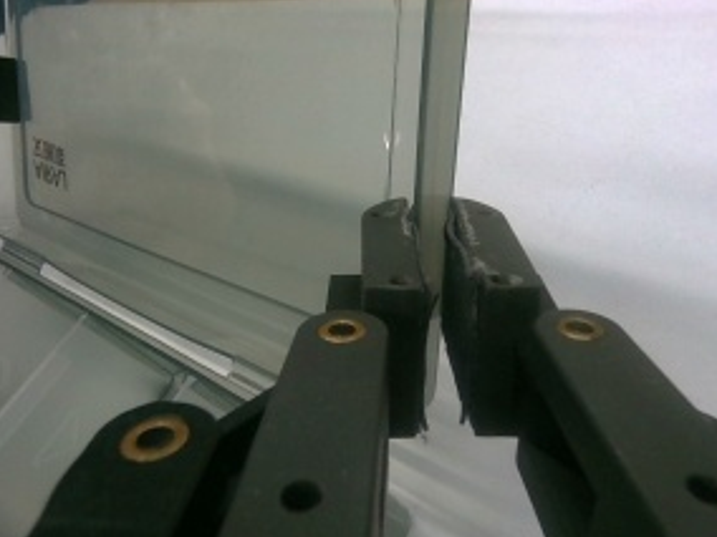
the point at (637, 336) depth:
13.7 centimeters
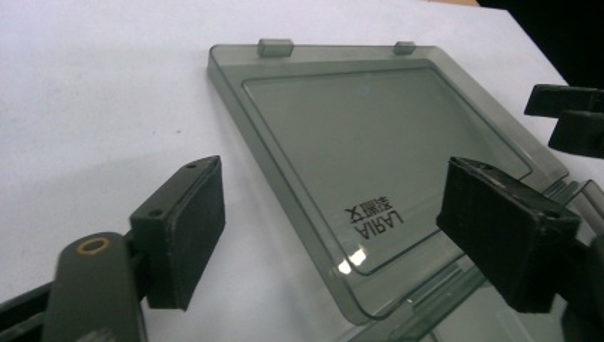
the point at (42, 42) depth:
12.3 centimeters
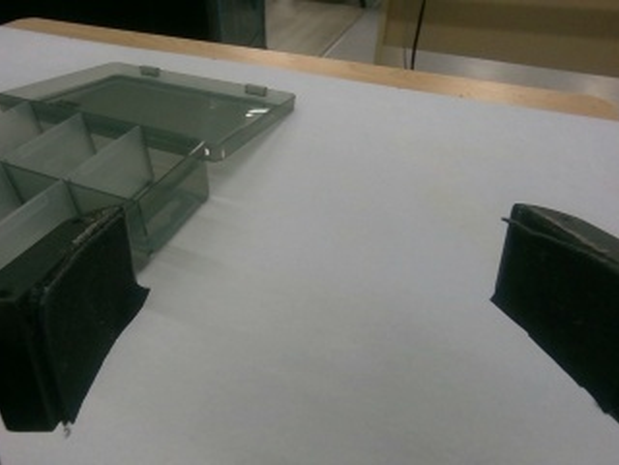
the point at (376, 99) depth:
38.6 centimeters
